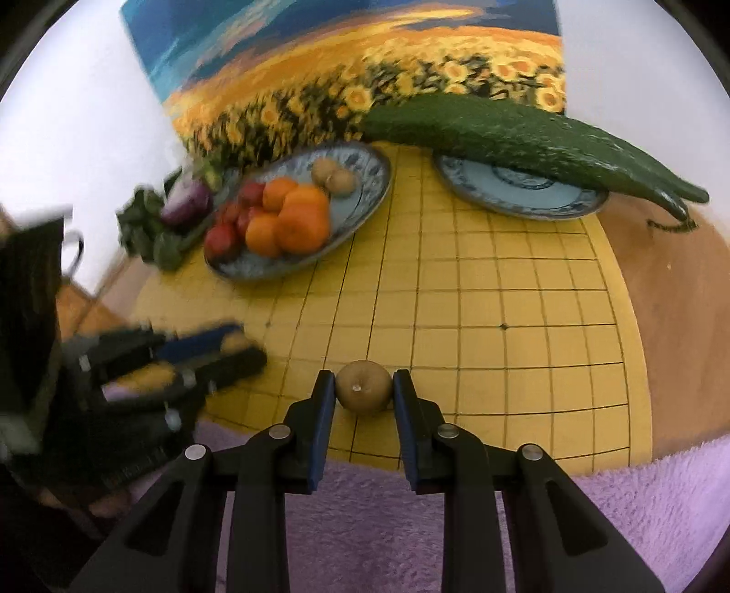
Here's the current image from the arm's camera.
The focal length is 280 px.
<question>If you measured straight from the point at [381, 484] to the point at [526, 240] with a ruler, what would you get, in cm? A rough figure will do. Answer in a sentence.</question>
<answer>The distance separating the point at [381, 484] and the point at [526, 240] is roughly 16 cm.</answer>
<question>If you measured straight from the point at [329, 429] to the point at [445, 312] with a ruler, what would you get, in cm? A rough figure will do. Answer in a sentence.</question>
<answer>The distance separating the point at [329, 429] and the point at [445, 312] is roughly 9 cm.</answer>
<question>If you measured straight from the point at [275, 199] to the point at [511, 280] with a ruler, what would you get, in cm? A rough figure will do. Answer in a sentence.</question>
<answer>The distance separating the point at [275, 199] and the point at [511, 280] is roughly 18 cm.</answer>
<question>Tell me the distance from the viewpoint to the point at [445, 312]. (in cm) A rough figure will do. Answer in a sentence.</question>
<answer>Relative to the camera, the point at [445, 312] sits at a depth of 15 cm.</answer>
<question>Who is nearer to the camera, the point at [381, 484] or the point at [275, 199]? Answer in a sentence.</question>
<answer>Depth-wise, of the point at [381, 484] and the point at [275, 199], the nearer is the point at [381, 484].</answer>
